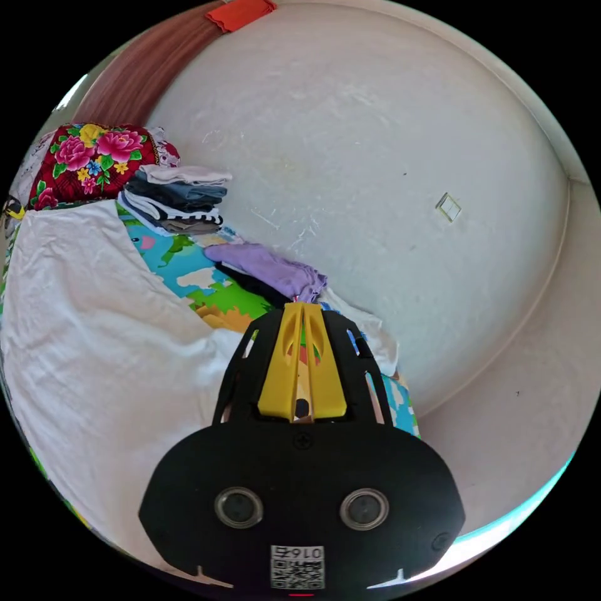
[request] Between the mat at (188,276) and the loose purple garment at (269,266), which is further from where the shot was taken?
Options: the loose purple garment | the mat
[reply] the loose purple garment
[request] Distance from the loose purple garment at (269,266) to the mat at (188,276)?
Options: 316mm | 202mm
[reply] 316mm
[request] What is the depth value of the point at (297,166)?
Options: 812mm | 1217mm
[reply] 812mm
